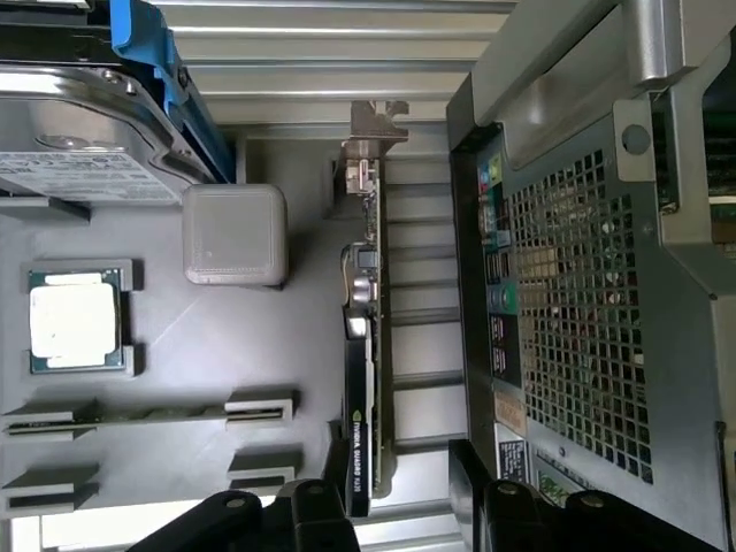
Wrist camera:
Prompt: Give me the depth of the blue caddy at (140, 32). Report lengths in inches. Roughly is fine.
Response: approx. 4 in

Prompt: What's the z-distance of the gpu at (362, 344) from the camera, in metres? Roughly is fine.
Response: approx. 0.19 m

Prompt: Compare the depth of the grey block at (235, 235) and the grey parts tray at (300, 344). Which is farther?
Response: the grey parts tray

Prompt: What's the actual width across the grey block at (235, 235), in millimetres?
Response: approx. 29 mm

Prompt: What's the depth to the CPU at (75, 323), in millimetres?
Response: approx. 238 mm

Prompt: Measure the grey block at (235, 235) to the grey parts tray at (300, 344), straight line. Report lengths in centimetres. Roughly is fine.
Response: approx. 15 cm

